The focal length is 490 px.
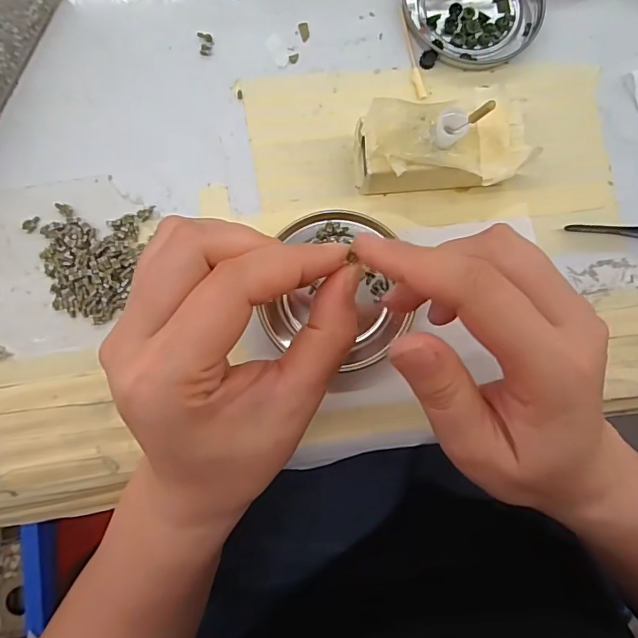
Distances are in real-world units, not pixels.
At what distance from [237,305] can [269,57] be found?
17.6 centimetres

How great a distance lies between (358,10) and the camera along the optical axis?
263 mm

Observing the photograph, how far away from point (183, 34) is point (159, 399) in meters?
0.214

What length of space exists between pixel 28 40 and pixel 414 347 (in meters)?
0.263

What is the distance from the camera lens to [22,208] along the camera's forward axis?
0.850 ft

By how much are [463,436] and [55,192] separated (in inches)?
9.13

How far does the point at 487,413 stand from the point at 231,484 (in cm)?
9.5

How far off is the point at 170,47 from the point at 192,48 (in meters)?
0.012

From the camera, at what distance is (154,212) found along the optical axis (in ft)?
0.847

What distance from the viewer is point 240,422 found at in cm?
17.2

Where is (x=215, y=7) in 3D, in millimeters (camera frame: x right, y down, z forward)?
(-58, -174, 265)

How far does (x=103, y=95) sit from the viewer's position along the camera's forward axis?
264 mm

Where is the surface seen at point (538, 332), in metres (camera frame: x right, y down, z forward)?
(0.070, 0.004, 0.151)

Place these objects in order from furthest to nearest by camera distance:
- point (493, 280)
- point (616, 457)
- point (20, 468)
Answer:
point (20, 468), point (616, 457), point (493, 280)

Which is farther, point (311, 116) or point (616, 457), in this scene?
point (311, 116)

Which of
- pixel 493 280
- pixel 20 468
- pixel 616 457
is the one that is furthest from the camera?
pixel 20 468

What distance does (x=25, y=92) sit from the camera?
0.264 metres

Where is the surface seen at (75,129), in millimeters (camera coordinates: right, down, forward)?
(-127, -100, 261)

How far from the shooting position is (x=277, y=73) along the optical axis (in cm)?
26.2

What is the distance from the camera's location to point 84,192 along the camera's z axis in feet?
0.851

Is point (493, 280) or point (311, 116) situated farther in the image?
point (311, 116)

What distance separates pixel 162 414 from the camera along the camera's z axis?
157 millimetres

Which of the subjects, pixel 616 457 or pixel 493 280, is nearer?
pixel 493 280
